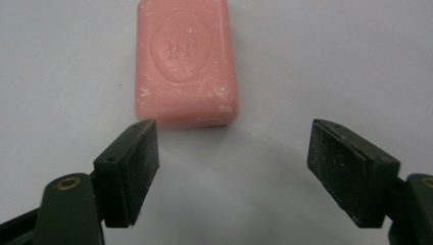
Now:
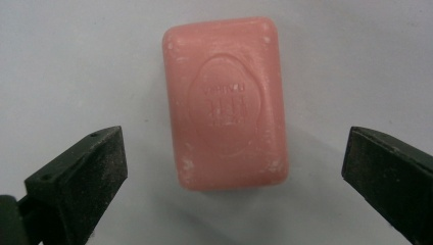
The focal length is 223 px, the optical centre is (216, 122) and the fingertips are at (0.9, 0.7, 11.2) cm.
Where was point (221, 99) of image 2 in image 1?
[177, 40]
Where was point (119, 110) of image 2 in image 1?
[99, 77]
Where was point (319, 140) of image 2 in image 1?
[273, 98]
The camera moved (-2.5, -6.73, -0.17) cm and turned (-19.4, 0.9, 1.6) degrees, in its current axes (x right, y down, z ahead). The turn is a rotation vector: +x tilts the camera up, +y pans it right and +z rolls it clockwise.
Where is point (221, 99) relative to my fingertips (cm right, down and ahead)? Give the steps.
Match in image 1: (177, 40)
Lens distortion: small
Corrected for the turn = (177, 40) rotated by (19.4, -0.9, -1.6) degrees = (160, -61)
Shift in y = -61 - 99 = -160 px
Pixels from centre = -61 - 122 = -183 px
Depth = (focal length × move down - pixels from centre × move ahead) / shift = (223 × (-6.73) - (-183) × (-0.17)) / (-160) = (-1500.79 - 31.11) / (-160) = -1531.9 / (-160) = 9.6 cm
Right of the camera = (x - centre x) × depth / focal length = (221 - 216) × 9.6 / 223 = 0.2 cm
Down from the camera = (y - centre y) × depth / focal length = (99 - 122) × 9.6 / 223 = -1.0 cm
From the fingertips = (right, down, depth) - fingertips = (0.2, -1.0, 9.6) - (0.9, 0.7, 11.2) = (-0.7, -1.7, -1.6) cm
Between the fingers? no
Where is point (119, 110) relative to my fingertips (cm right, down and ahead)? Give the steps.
Match in image 1: (99, 77)
Lens distortion: small
Corrected for the turn = (99, 77) rotated by (19.4, -0.9, -1.6) degrees = (75, -8)
Shift in y = -8 - 110 = -118 px
Pixels from centre = -8 - 122 = -130 px
Depth = (focal length × move down - pixels from centre × move ahead) / shift = (223 × (-6.73) - (-130) × (-0.17)) / (-118) = (-1500.79 - 22.1) / (-118) = -1522.89 / (-118) = 12.9 cm
Right of the camera = (x - centre x) × depth / focal length = (119 - 216) × 12.9 / 223 = -5.6 cm
Down from the camera = (y - centre y) × depth / focal length = (110 - 122) × 12.9 / 223 = -0.7 cm
From the fingertips = (right, down, depth) - fingertips = (-5.6, -0.7, 12.9) - (0.9, 0.7, 11.2) = (-6.5, -1.4, 1.7) cm
Between the fingers? no
